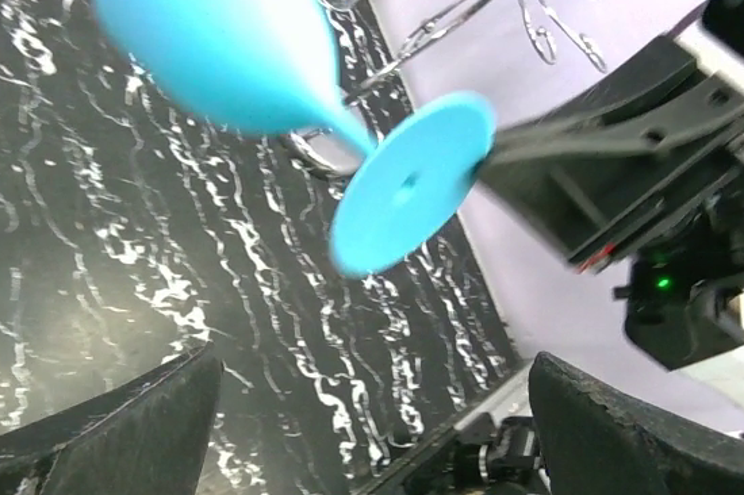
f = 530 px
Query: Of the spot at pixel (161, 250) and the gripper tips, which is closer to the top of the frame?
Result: The spot at pixel (161, 250)
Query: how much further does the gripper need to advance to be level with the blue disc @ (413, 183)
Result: 0.070m
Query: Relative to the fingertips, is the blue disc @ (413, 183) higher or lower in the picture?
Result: Higher
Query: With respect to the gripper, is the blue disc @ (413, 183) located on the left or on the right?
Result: Right
